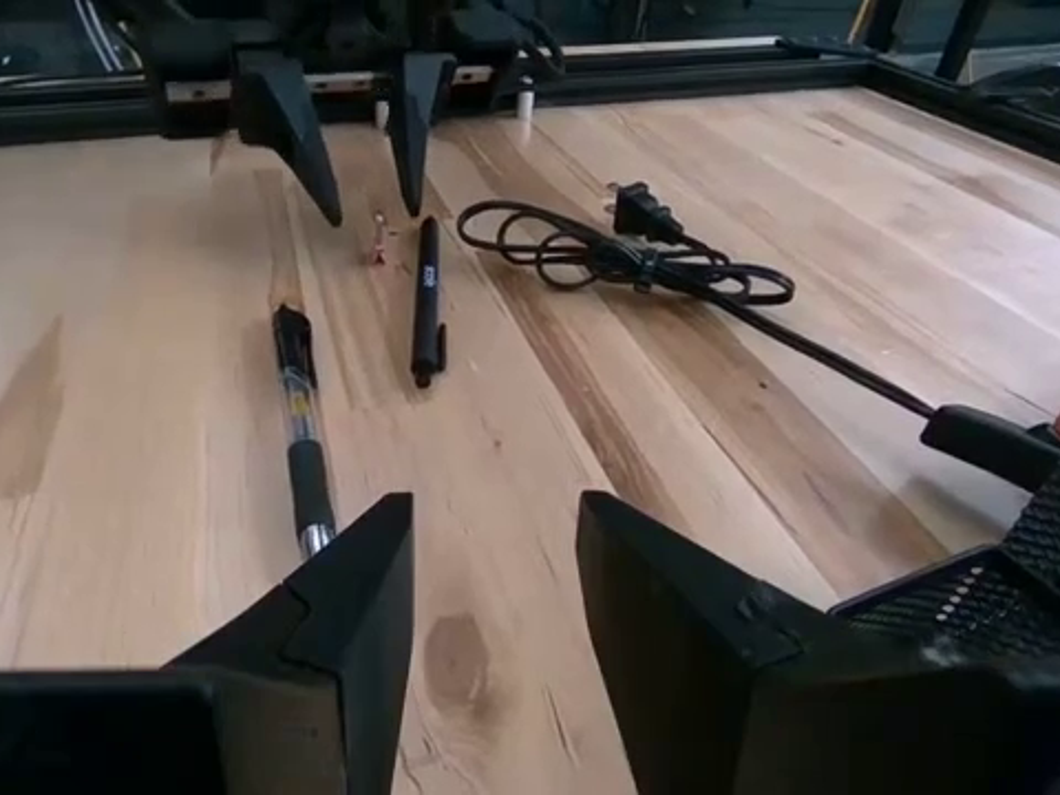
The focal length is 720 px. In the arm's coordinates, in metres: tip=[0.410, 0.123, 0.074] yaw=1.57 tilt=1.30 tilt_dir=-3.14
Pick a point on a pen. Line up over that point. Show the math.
Pen: pixel (314, 511)
Spot straight below the gripper: (493, 785)
Error right in the picture ≈ -0.049 m
Error up in the picture ≈ 0.076 m
Picture right, in the arm's axes = (cos(yaw), sin(yaw)) = (cos(1.57), sin(1.57)) = (0.001, 1.000)
Picture up, in the arm's axes = (-sin(yaw), cos(yaw)) = (-1.000, 0.001)
Move = error right · picture right + error up · picture up = -0.049 · (0.001, 1.000) + 0.076 · (-1.000, 0.001) = (-0.076, -0.049) m
Target = tip + move = (0.410, 0.123) + (-0.076, -0.049) = (0.334, 0.074) m
Length of the move = √((-0.076)² + (-0.049)²) = 0.090 m
Lined up already (within 0.02 m)? 0.090 ≥ 0.02, so no
